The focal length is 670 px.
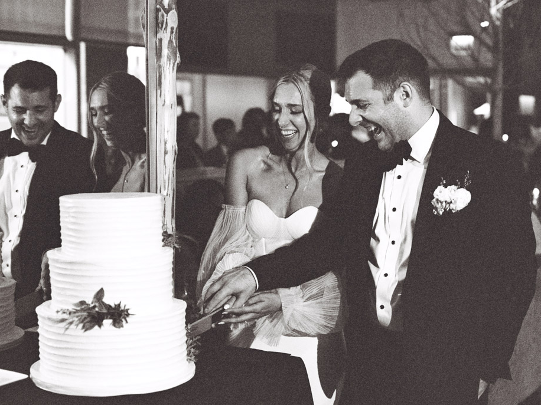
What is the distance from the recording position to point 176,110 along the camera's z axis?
2.88 metres

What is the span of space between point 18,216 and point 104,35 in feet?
2.89

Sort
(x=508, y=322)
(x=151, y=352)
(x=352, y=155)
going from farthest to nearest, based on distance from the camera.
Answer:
(x=352, y=155), (x=508, y=322), (x=151, y=352)

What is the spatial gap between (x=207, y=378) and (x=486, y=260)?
1.09m

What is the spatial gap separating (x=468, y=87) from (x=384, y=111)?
24.0 inches

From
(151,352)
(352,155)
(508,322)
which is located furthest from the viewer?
(352,155)

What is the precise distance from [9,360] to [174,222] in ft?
3.50

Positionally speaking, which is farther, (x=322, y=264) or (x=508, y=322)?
(x=322, y=264)

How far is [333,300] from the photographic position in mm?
2849

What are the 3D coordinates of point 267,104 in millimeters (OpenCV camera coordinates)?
(-11, -426, 2915)

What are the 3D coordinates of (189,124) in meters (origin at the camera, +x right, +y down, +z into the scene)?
(-0.36, -0.35, 3.04)

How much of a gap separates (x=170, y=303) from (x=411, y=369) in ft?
3.71

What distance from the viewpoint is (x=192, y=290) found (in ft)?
10.1

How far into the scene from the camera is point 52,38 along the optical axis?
9.45ft

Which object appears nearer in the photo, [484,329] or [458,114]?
[484,329]

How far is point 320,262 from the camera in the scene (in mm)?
2794

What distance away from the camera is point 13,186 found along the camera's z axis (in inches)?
115

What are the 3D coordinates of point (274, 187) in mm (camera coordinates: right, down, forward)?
(16, -63, 2844)

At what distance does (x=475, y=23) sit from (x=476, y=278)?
1158mm

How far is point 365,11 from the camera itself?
290 cm

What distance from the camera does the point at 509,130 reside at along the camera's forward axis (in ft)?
9.29

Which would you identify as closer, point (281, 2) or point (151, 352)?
point (151, 352)

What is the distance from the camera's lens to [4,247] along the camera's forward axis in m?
2.92
